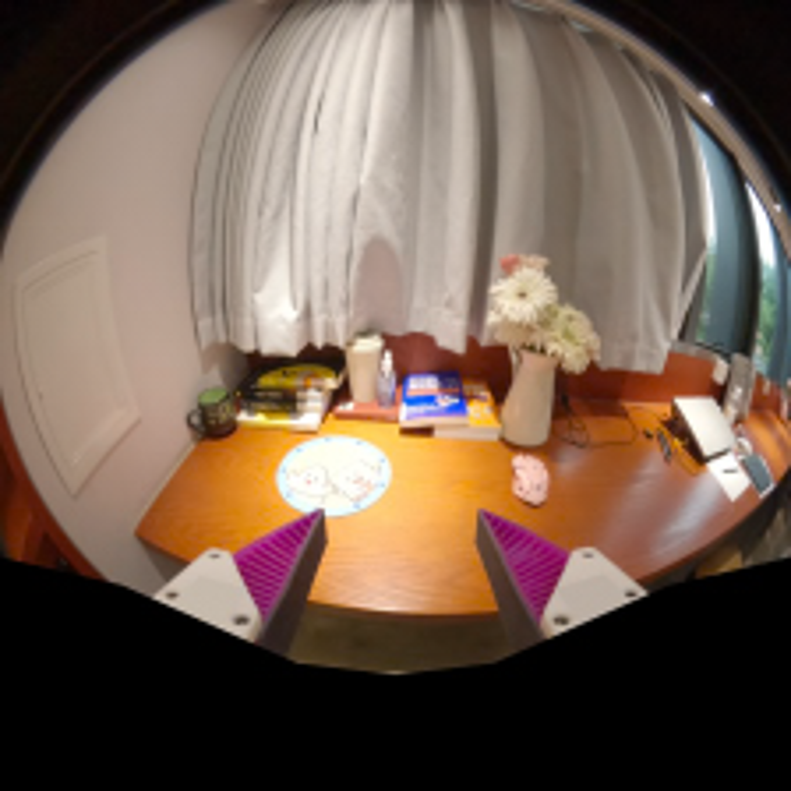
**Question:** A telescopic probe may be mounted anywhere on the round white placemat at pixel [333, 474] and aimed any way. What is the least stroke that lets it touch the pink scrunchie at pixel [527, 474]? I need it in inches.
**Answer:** 8.9 inches

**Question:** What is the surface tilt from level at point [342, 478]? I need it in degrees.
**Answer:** 1 degree

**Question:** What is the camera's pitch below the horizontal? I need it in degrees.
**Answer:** 30 degrees

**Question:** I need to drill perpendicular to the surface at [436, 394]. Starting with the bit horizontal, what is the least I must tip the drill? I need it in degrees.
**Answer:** 84 degrees

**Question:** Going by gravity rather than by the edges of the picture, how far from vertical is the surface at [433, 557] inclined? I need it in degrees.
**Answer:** 90 degrees

